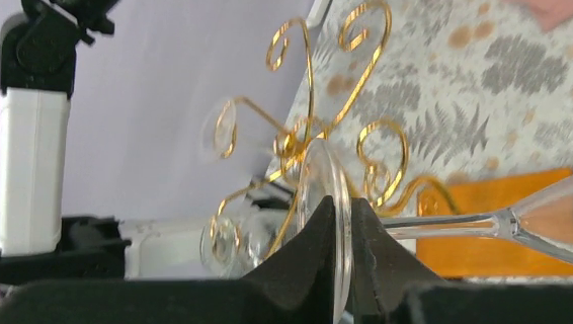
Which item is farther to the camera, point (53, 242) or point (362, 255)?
point (53, 242)

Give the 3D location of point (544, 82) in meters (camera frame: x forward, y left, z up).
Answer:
(0.525, -0.334, 0.103)

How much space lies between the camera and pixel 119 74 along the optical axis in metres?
0.827

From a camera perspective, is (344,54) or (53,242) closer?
(53,242)

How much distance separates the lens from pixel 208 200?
38.30 inches

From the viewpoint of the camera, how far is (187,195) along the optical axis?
947mm

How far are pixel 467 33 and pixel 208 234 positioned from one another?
19.16 inches

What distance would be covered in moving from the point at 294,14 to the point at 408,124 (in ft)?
1.393

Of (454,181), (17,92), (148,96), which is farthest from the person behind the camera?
(148,96)

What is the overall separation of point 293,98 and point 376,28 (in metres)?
0.276

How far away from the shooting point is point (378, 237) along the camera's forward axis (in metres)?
0.106

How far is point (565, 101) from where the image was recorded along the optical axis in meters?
0.497

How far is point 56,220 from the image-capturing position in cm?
50.6

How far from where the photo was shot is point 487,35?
24.17 inches

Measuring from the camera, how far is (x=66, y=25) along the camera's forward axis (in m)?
0.433

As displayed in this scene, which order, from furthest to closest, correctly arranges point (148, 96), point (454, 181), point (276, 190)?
1. point (276, 190)
2. point (148, 96)
3. point (454, 181)

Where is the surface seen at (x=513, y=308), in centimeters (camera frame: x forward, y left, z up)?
(3.0, -1.7, -1.1)

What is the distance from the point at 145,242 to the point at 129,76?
384 mm

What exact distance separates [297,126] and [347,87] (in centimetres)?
13.1

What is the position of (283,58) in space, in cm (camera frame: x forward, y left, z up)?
(98.4, 0.3, 23.2)

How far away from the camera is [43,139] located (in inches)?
18.42

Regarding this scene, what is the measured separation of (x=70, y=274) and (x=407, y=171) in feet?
1.516

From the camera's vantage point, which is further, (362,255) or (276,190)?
(276,190)
